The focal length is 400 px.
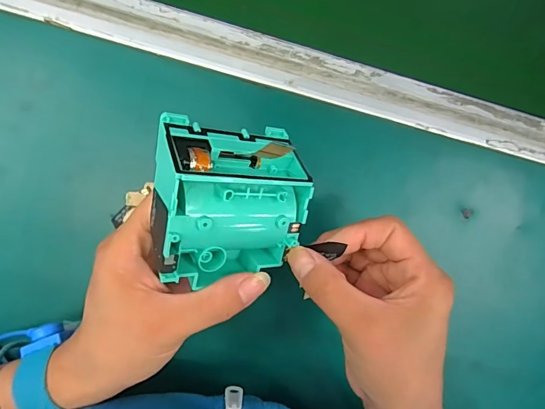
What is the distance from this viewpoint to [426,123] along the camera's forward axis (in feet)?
1.049

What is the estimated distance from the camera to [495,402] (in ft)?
1.059

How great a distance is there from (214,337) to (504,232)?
252 mm

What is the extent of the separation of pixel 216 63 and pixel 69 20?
0.362 feet

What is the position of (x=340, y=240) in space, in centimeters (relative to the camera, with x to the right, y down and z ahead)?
(3.7, 1.9, 21.4)

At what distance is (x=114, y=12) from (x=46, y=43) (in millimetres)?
53

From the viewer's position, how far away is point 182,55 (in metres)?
0.306

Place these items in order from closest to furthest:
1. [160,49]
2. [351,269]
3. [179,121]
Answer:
[179,121]
[351,269]
[160,49]

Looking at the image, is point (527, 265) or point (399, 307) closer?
point (399, 307)

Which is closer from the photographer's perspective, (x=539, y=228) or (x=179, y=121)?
(x=179, y=121)

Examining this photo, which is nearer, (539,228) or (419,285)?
(419,285)

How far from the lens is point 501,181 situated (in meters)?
0.317

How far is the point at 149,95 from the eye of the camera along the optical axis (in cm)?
30.9

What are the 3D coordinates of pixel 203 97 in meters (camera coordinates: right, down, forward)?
(-0.053, -0.084, 0.313)

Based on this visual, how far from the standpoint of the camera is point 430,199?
1.073 feet

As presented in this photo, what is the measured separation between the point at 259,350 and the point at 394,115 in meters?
0.218

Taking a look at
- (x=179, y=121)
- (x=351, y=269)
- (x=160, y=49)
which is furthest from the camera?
(x=160, y=49)

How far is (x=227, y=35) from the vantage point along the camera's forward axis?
12.20 inches

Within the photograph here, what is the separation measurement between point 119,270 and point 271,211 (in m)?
0.082

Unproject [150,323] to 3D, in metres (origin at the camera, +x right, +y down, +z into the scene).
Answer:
(-0.060, 0.060, 0.206)

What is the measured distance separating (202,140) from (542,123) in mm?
301

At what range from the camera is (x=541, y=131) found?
32.6cm

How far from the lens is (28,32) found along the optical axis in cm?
29.8
